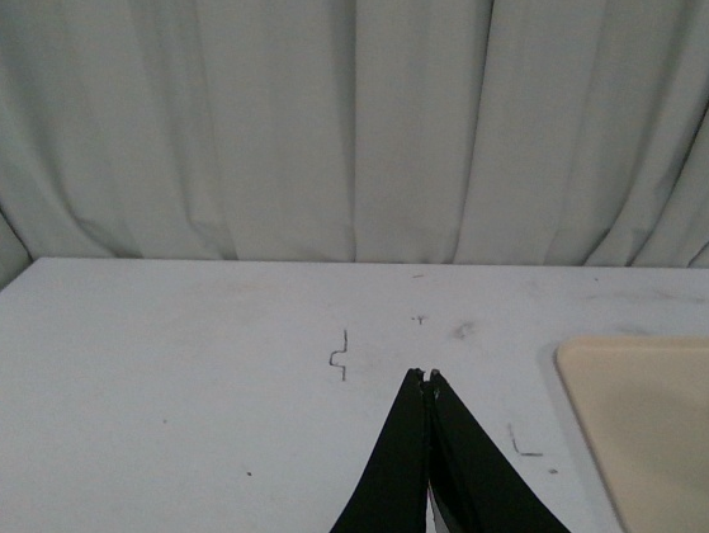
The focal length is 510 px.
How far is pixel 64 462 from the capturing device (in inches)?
15.17

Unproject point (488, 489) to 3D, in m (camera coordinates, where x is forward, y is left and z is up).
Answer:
(0.068, -0.018, -0.030)

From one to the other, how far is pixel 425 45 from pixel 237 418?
36.4 cm

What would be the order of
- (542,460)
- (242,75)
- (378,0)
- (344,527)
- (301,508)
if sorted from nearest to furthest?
(344,527) → (301,508) → (542,460) → (378,0) → (242,75)

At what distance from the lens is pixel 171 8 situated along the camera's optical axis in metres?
0.453

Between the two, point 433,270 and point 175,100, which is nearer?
point 175,100

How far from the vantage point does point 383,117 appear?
1.617 ft

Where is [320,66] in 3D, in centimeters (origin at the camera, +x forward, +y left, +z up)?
(47.1, 3.2, 18.6)

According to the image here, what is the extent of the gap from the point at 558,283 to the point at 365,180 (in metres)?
0.256

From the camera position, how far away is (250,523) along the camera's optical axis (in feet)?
1.116

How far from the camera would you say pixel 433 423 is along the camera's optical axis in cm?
8.1

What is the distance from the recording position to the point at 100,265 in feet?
2.085

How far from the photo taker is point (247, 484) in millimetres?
366

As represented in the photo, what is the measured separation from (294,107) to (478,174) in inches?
7.83

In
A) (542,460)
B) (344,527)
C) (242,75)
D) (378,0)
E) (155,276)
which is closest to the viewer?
(344,527)

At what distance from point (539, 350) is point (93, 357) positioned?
43.0 cm

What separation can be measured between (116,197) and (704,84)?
61.6 cm

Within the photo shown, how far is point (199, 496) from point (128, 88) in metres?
0.370

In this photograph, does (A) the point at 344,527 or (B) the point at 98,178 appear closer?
(A) the point at 344,527

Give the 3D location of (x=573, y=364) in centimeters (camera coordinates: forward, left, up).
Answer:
(46.5, -20.5, -9.2)

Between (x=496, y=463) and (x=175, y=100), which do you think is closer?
(x=496, y=463)

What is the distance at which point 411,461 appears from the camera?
0.073m

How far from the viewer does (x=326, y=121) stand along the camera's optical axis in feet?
1.645
